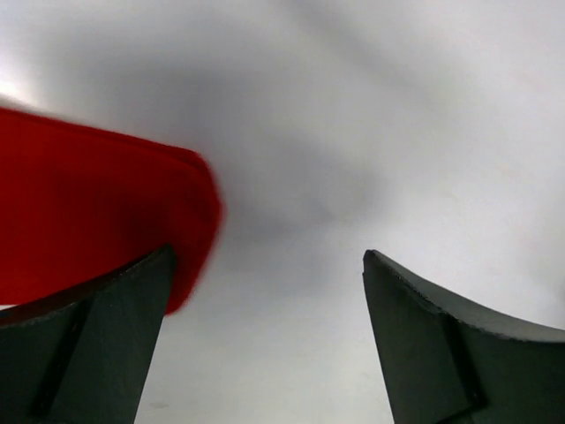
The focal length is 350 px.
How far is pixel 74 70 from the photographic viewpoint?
0.118 meters

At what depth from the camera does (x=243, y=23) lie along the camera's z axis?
5.12 inches

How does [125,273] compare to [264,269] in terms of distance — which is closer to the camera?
[125,273]

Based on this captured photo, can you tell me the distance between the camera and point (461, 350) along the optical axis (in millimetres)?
68

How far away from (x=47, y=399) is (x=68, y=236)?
3.46 inches

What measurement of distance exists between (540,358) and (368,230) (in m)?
0.162

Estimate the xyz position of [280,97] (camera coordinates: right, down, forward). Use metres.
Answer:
(0.000, -0.050, 0.149)

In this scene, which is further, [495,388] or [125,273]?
[125,273]

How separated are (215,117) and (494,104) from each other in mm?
160

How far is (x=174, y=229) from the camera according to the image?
0.522 ft

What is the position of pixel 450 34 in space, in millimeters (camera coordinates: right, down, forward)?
(81, -87, 164)

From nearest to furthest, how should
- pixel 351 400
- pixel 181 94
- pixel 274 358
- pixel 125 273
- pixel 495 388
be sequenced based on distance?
pixel 495 388
pixel 125 273
pixel 181 94
pixel 274 358
pixel 351 400

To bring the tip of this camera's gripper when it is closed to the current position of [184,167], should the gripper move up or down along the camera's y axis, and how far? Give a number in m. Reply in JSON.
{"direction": "up", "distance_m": 0.038}

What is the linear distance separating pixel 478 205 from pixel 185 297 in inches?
7.86

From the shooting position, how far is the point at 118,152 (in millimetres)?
134

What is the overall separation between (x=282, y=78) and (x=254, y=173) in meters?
0.044

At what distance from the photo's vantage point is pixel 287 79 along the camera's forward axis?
14.6 cm

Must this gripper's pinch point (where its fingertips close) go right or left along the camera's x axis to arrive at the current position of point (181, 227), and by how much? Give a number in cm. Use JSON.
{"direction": "left", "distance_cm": 4.0}

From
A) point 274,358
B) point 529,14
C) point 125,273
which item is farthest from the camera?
point 274,358

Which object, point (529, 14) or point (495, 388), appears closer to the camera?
point (495, 388)

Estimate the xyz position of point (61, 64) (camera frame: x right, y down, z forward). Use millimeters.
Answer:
(-75, -51, 116)

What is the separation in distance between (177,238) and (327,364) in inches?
6.52

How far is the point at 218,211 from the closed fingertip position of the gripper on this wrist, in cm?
3.4

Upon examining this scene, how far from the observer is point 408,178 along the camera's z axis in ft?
0.654

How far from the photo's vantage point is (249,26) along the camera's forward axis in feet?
0.430

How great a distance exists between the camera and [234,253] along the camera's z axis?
0.180 m

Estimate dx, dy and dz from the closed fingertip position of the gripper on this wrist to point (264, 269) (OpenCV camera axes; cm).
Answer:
(-0.3, 1.3, 4.3)
